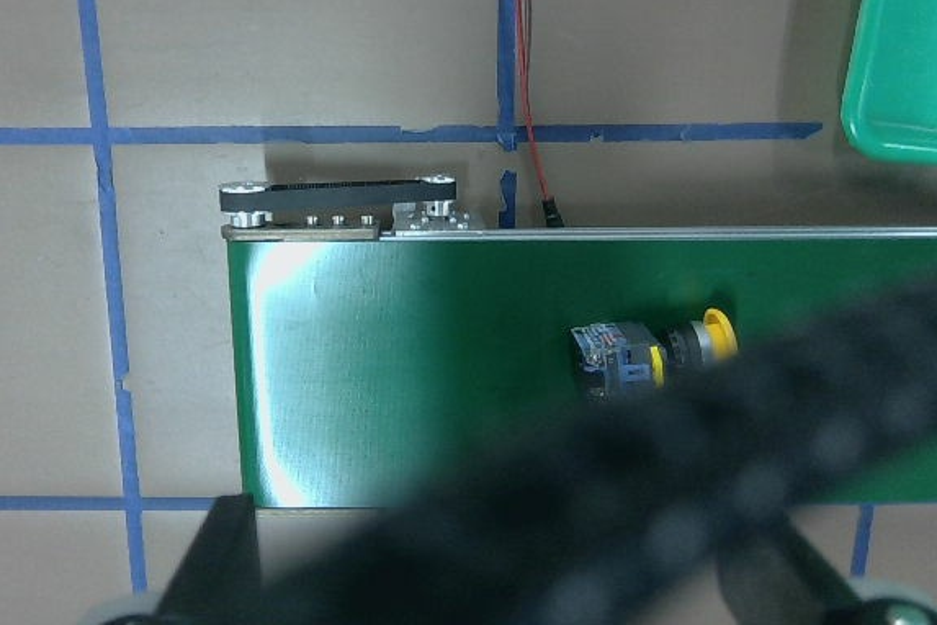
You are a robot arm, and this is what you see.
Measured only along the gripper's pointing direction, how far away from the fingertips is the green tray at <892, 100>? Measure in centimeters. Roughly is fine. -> 29 cm
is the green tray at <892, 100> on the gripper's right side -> Yes
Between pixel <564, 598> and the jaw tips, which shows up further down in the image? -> Pixel <564, 598>
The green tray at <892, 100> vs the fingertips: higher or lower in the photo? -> Higher
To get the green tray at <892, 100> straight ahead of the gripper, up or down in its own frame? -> Up
